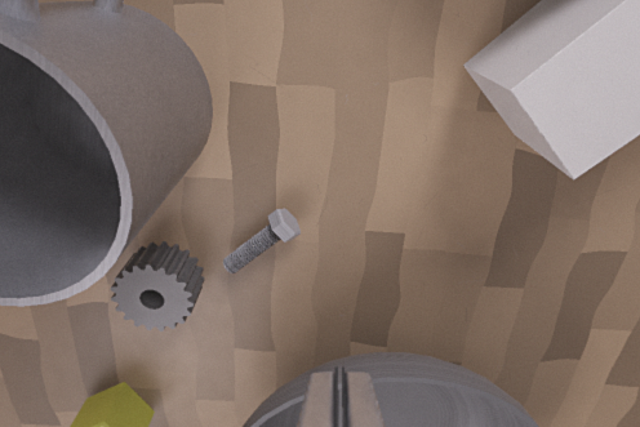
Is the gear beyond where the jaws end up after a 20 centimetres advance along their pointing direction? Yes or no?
No.
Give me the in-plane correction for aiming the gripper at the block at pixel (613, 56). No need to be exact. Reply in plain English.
Before approaching the block at pixel (613, 56), the arm must first move 9 centimetres to the right and 6 centimetres up.
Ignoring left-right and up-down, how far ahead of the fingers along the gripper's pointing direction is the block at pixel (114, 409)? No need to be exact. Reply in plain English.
The block at pixel (114, 409) lies ahead of the gripper tips, along the gripper axis, by 11 centimetres.
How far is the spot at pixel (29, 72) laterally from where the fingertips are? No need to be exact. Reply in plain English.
The off-center distance of the spot at pixel (29, 72) from the gripper centerline is 14 centimetres to the left.
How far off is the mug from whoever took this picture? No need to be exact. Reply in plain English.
From the lens, the mug is about 20 centimetres away.
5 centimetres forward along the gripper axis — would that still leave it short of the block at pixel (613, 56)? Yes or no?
Yes.
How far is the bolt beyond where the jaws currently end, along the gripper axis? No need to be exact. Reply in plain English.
The axial distance from the jaws to the bolt is 12 centimetres.
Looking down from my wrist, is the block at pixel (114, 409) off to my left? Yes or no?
Yes.
